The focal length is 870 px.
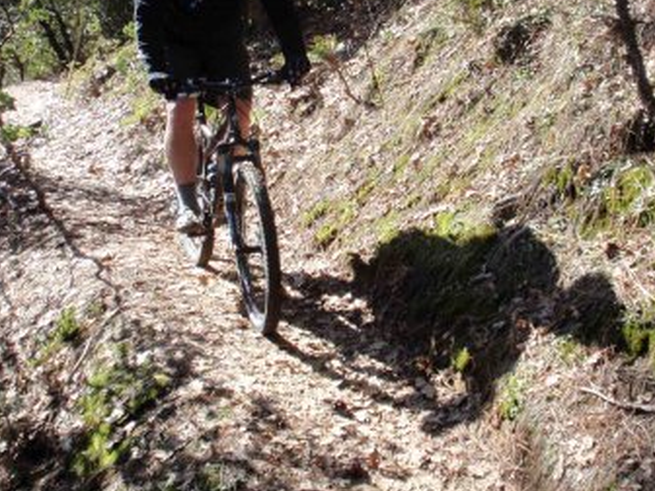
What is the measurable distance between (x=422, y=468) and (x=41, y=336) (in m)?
3.01

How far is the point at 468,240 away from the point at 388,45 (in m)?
3.77

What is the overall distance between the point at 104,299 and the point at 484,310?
101 inches

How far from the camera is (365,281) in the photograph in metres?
5.60

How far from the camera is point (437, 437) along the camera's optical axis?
4.31 meters

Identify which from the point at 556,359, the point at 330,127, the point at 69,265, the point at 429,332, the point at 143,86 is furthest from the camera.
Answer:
the point at 143,86

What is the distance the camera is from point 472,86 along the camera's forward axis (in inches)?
253

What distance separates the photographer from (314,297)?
5751 millimetres

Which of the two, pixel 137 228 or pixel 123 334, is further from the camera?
pixel 137 228

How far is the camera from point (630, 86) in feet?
15.9

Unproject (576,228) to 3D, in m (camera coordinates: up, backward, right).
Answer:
(0.09, -4.54, 1.29)

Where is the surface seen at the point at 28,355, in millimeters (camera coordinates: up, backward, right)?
(-723, -5847, -1980)

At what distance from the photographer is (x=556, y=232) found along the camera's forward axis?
4.61 meters

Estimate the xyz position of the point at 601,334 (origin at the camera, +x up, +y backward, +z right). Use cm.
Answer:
(-39, -396, 123)

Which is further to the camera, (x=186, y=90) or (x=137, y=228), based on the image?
(x=137, y=228)

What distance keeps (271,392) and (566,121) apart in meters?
2.30

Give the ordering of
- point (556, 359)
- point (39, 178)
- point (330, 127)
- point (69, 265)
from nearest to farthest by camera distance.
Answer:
point (556, 359)
point (69, 265)
point (330, 127)
point (39, 178)

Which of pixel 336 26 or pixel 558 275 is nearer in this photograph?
pixel 558 275

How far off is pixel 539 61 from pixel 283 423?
3152mm

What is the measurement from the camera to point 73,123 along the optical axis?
13777mm

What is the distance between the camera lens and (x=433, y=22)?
774cm

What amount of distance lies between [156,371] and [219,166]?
137 centimetres

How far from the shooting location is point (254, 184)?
5148 millimetres
